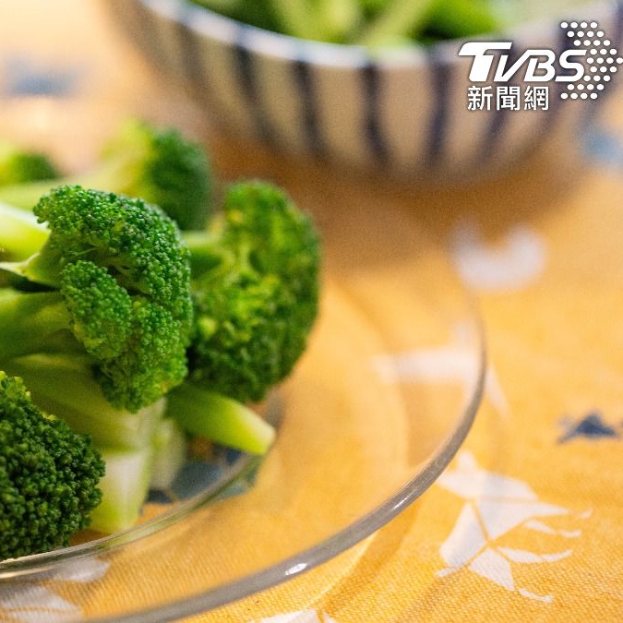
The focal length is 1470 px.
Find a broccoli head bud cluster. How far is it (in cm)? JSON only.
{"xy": [120, 288], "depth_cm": 26.1}
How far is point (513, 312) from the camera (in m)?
0.339
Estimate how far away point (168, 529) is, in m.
0.273
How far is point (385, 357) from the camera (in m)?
0.315
